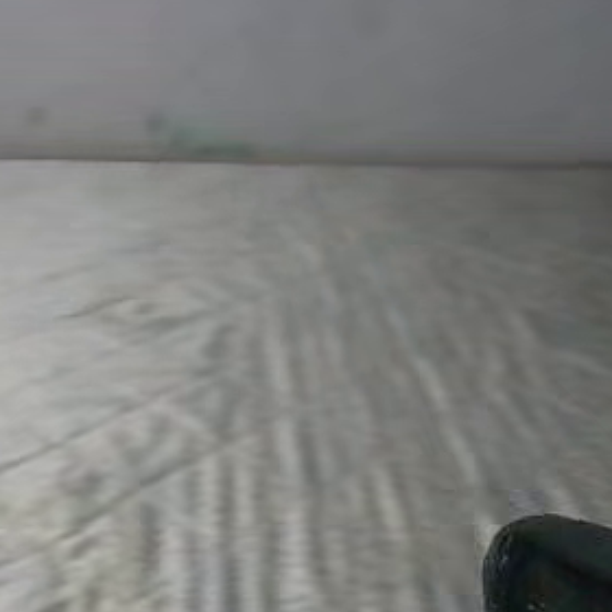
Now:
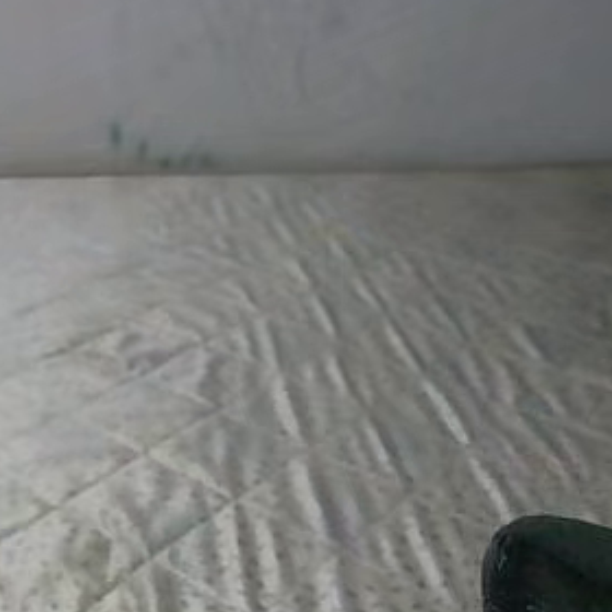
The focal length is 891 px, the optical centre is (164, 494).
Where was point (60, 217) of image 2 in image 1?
[94, 197]
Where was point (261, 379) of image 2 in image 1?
[262, 346]
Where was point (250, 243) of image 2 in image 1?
[270, 227]
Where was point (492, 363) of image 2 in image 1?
[485, 342]
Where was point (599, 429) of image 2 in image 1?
[577, 404]
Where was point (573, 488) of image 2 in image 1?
[542, 455]
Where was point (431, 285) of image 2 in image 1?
[438, 270]
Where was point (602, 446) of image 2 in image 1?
[576, 420]
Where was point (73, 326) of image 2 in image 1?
[94, 293]
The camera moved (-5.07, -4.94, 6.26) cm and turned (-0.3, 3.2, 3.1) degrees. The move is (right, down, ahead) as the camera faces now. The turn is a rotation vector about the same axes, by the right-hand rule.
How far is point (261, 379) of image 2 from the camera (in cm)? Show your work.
In image 1: (262, 346)
Lens distortion: small
Without the rotation = (262, 346) rotated by (0.3, -3.2, -3.1) degrees = (204, 338)
Disparity in x = 204 - 261 = -57 px
Pixels from centre = 204 - 164 = 40 px
Depth = (focal length * move right - pixels from centre * move ahead) / disparity = (891 * (-5.07) - 40 * 6.26) / (-57) = (-4517.37 - 250.4) / (-57) = -4767.77 / (-57) = 83.6 cm
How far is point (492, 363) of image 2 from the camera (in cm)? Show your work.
In image 1: (485, 342)
Lens distortion: small
Without the rotation = (485, 342) rotated by (0.3, -3.2, -3.1) degrees = (422, 324)
Disparity in x = 422 - 492 = -70 px
Pixels from centre = 422 - 164 = 258 px
Depth = (focal length * move right - pixels from centre * move ahead) / disparity = (891 * (-5.07) - 258 * 6.26) / (-70) = (-4517.37 - 1615.08) / (-70) = -6132.45 / (-70) = 87.6 cm
